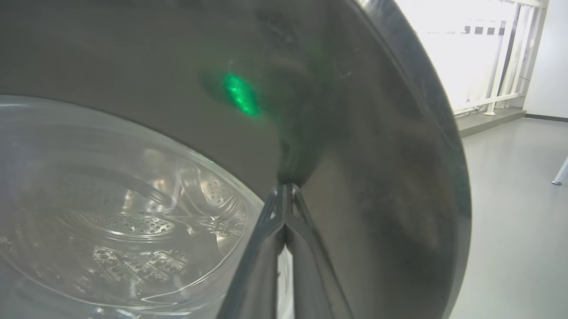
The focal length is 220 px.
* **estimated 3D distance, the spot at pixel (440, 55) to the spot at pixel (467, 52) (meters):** 0.25
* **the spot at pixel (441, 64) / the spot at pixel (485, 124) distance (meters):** 0.59
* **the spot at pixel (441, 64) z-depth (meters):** 1.34
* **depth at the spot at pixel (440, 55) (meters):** 1.32
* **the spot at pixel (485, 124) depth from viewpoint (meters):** 1.51
